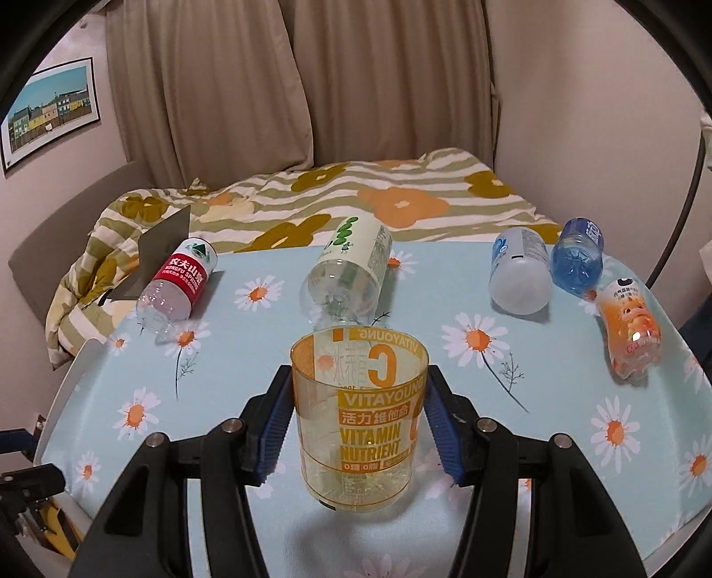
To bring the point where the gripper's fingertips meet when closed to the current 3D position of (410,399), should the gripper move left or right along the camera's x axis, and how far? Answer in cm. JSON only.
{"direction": "right", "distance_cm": 1.9}

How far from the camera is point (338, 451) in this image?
0.312 feet

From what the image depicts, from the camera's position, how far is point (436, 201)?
0.830 m

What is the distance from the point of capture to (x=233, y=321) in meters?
0.264

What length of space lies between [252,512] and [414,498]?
0.105 meters

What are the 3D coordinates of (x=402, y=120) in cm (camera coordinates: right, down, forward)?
(24.5, -97.6, 120.9)

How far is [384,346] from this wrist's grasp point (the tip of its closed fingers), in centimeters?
2.0

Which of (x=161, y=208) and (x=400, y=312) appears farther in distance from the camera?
(x=161, y=208)

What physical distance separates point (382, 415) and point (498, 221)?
747 millimetres

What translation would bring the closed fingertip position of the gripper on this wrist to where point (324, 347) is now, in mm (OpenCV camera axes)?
(-17, -15, 0)

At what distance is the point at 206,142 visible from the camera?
48.49 inches

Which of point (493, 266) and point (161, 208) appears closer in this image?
point (493, 266)

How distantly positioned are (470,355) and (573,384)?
98mm

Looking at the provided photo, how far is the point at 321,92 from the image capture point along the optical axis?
1073mm

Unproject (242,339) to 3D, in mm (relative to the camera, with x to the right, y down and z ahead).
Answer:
(-109, 34, 244)

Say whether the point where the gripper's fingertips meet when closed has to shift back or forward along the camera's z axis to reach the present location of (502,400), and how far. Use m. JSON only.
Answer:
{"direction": "forward", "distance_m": 0.043}

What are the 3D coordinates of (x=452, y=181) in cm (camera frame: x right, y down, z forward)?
(37.5, -47.8, 95.6)

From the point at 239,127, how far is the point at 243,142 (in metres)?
0.095

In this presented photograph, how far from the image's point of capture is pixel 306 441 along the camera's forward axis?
104mm

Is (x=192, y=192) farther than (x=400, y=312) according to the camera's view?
Yes

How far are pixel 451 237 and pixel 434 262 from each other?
257mm

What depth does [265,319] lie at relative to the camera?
0.261 meters

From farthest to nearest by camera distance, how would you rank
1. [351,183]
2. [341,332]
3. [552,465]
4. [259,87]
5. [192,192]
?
1. [192,192]
2. [259,87]
3. [351,183]
4. [341,332]
5. [552,465]

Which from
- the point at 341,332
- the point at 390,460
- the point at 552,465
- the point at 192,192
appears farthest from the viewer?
the point at 192,192

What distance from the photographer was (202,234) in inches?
34.69

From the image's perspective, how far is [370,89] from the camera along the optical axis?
1084 millimetres

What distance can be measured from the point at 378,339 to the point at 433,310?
0.129m
